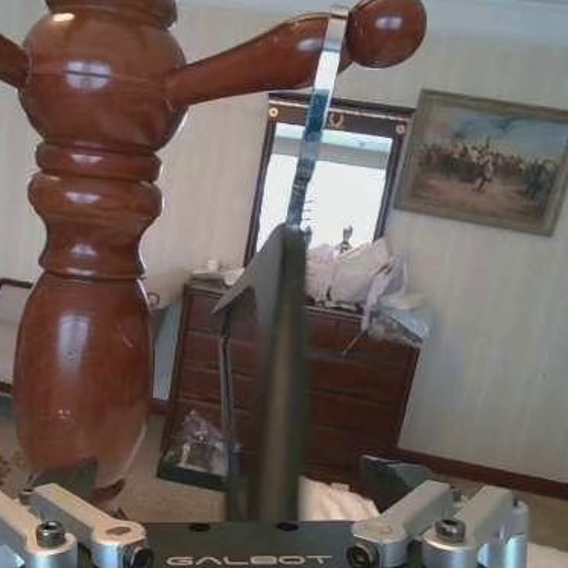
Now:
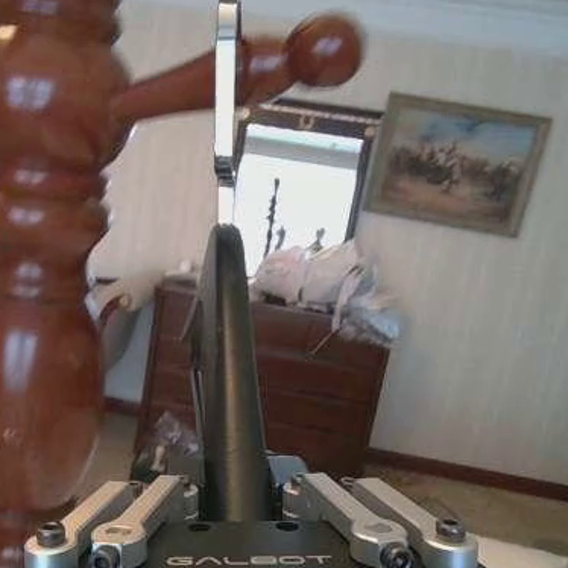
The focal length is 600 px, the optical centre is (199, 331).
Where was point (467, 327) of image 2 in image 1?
[499, 327]
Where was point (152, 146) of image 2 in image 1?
[181, 145]
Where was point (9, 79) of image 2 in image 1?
[68, 63]
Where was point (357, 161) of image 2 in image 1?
[387, 160]
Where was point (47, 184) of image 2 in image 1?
[103, 165]
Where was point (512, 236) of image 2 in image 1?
[546, 235]
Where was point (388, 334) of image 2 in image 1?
[418, 334]
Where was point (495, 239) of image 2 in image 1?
[529, 238]
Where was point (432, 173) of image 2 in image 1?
[464, 171]
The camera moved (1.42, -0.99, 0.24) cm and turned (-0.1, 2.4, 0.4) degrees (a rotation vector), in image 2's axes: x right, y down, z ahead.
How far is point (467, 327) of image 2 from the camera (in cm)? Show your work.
Match in image 1: (499, 327)
Lens distortion: small
Without the rotation = (499, 327) rotated by (0.1, -2.4, -0.4) degrees = (468, 324)
Disparity in y = 324 - 327 = -3 px, too small to triangulate
Estimated depth ≈ 324.9 cm
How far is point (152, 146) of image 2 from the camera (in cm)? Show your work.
Match in image 1: (181, 145)
Lens distortion: small
Without the rotation = (181, 145) rotated by (0.1, -2.4, -0.4) degrees = (154, 144)
Disparity in x = 154 - 152 = 2 px, too small to triangulate
Estimated depth ≈ 328.2 cm
